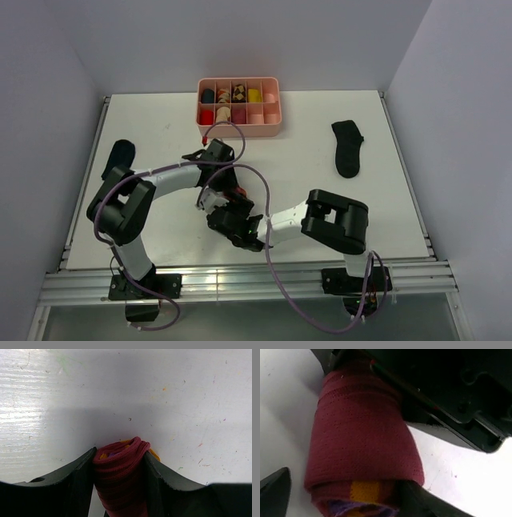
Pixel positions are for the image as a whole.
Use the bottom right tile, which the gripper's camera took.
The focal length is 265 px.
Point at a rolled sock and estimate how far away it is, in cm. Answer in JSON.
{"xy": [360, 435], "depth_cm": 12.7}
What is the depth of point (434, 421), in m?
0.12
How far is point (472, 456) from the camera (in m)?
0.27
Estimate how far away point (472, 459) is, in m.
0.27
